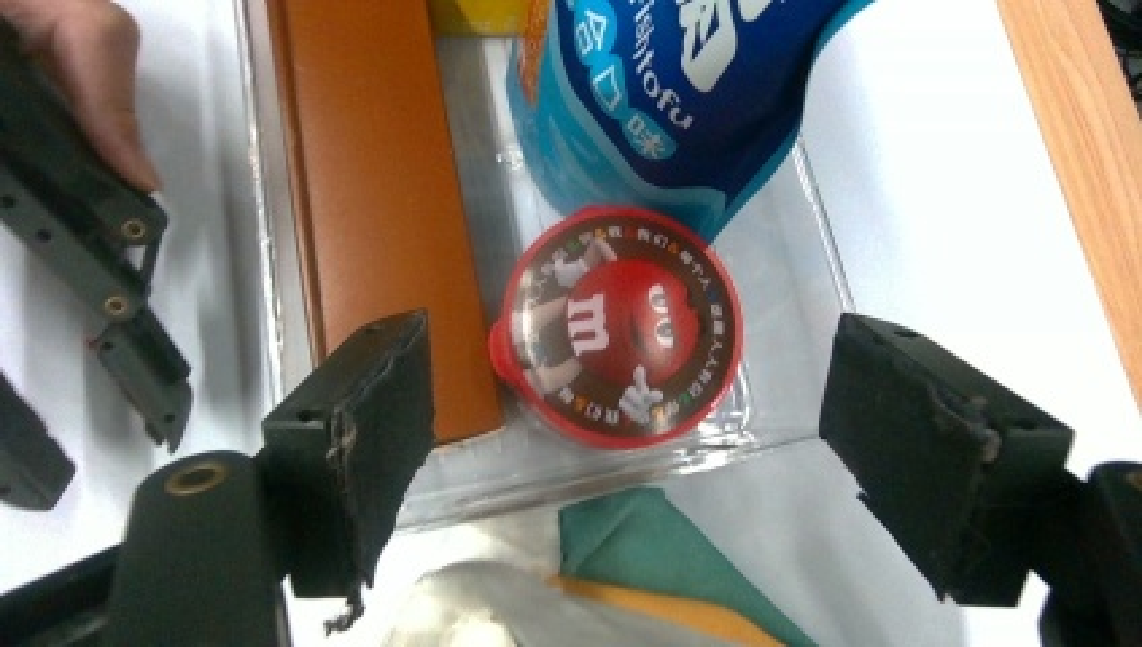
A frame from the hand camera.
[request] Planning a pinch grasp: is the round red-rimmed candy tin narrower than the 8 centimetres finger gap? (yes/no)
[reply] Yes
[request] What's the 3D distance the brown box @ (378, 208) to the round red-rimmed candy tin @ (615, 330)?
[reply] Around 7.9 centimetres
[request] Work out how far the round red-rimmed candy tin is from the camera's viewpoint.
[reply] Around 14.3 centimetres
